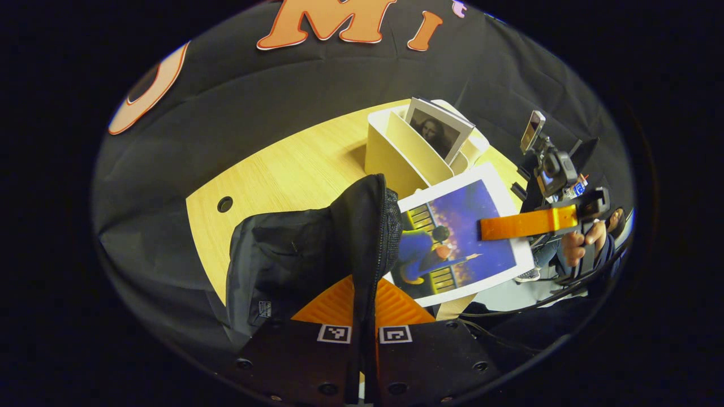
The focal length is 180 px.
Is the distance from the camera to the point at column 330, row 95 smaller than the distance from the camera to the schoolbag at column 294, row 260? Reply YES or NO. NO
